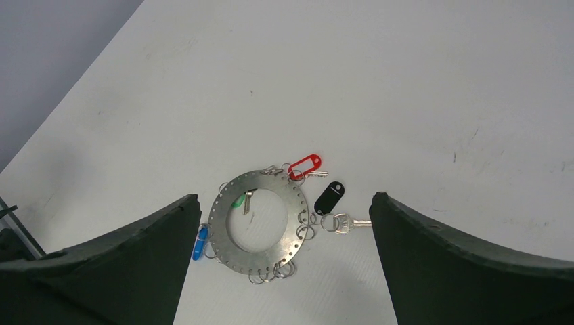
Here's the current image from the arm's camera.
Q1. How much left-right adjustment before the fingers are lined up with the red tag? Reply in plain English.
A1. The side offset from the fingertips to the red tag works out to 2.9 cm to the right.

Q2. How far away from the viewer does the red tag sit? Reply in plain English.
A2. The red tag is at a depth of 40.5 cm.

